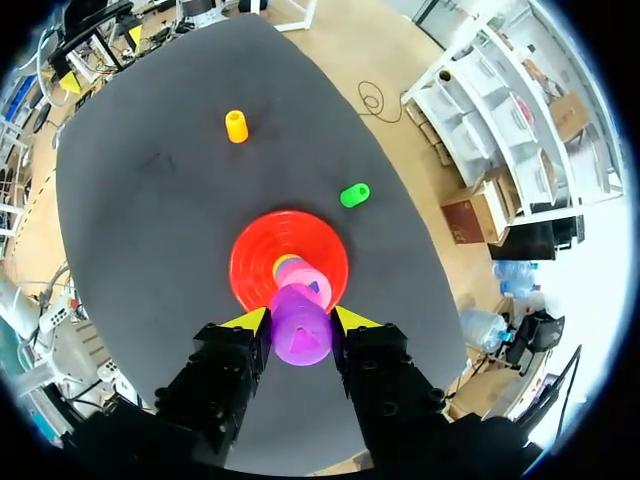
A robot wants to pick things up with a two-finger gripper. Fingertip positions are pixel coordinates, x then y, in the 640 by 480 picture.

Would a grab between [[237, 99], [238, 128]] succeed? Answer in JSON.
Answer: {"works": false, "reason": "finger_hits_object"}

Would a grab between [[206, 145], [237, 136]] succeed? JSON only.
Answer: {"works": false, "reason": "finger_hits_object"}

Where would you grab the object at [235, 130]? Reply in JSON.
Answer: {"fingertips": [[221, 133], [252, 125]]}

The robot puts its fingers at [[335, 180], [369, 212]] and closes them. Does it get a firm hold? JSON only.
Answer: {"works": true}

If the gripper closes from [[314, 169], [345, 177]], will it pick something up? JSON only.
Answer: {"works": false, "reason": "misses"}

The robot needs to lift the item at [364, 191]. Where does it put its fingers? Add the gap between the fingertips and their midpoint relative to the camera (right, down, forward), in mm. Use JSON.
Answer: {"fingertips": [[344, 183], [361, 209]], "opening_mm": 46, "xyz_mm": [68, -56, 311]}

